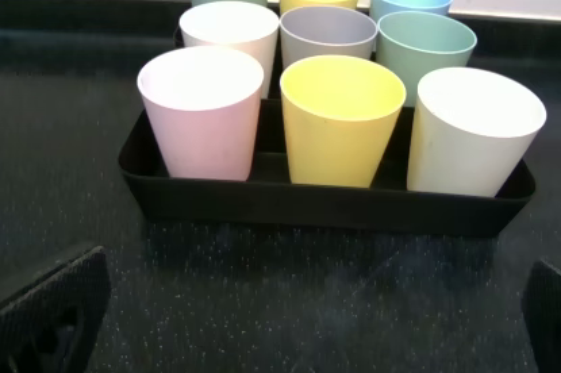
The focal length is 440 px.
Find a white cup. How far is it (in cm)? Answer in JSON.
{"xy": [479, 114], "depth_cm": 27.6}
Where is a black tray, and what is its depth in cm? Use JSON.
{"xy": [385, 208], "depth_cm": 27.2}
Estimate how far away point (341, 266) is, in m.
0.27
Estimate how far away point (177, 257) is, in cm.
26.8
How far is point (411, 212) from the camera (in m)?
0.27
